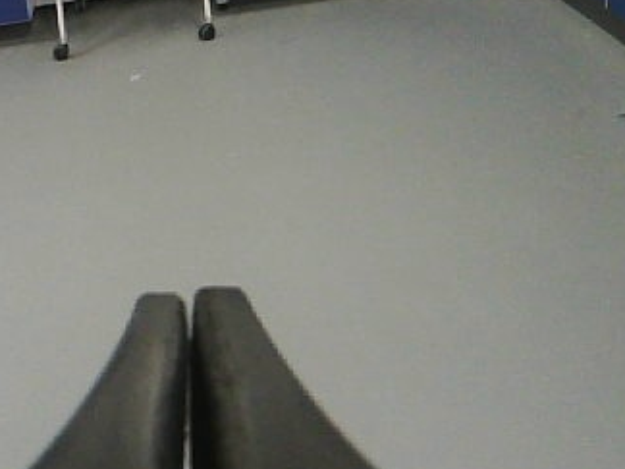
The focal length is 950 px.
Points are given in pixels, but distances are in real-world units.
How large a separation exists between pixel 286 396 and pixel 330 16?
307.6 centimetres

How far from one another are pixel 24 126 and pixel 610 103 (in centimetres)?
148.1

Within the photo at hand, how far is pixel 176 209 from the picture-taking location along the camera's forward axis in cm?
206.1

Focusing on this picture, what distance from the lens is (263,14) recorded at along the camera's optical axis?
316.3 cm

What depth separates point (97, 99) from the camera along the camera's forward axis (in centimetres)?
264.2

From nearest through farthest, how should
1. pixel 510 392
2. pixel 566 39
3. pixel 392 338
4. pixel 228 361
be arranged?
pixel 228 361 < pixel 510 392 < pixel 392 338 < pixel 566 39

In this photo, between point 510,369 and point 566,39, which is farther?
point 566,39

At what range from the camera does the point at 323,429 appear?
0.305 ft

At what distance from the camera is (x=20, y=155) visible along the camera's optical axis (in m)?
2.358

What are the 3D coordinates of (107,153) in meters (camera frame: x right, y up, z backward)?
(-0.508, 0.197, -2.332)

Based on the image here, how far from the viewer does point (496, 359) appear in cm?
155.5

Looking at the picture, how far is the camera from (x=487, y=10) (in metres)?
2.989

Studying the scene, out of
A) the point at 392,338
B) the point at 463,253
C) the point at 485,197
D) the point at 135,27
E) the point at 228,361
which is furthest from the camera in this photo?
the point at 135,27

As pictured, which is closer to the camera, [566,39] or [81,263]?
[81,263]

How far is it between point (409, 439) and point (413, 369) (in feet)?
0.473

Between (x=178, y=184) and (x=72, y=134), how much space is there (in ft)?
1.503

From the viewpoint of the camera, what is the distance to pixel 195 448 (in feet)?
0.307

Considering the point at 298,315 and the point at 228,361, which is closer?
the point at 228,361

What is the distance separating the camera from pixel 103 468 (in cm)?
8.6

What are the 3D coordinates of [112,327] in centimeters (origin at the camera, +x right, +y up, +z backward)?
(-35.3, -16.6, -169.8)

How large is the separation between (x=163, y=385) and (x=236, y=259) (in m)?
1.754

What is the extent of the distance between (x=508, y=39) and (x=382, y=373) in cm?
151.6

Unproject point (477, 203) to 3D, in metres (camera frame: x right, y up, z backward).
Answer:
(0.325, 0.065, -1.969)
